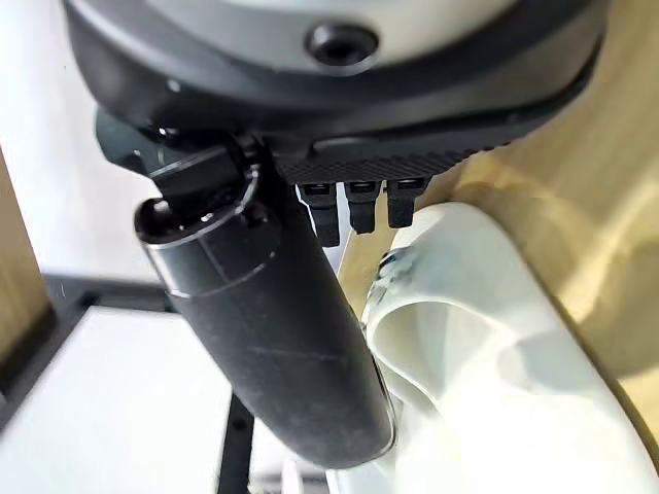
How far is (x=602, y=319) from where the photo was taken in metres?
0.141

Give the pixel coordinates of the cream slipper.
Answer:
[484, 341]

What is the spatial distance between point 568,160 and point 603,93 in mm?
27

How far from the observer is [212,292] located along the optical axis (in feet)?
0.191

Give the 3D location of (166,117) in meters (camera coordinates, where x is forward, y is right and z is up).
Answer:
(0.052, -0.027, 0.023)

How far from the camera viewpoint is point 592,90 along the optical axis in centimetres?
12.5

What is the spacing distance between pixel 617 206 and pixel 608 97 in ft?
0.140

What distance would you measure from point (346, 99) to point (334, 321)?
0.046m

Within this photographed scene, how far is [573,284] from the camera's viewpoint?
14.9 cm

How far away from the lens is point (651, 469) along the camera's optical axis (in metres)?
0.126

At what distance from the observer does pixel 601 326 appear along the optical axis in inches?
5.60

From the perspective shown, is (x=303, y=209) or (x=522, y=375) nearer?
(x=303, y=209)

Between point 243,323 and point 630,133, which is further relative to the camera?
point 630,133

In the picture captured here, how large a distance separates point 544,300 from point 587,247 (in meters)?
0.031

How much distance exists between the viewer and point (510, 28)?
0.133ft

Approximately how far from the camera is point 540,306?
0.154 metres

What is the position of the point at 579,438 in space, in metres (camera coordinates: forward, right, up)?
(0.142, 0.114, -0.083)

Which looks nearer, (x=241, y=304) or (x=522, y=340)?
(x=241, y=304)
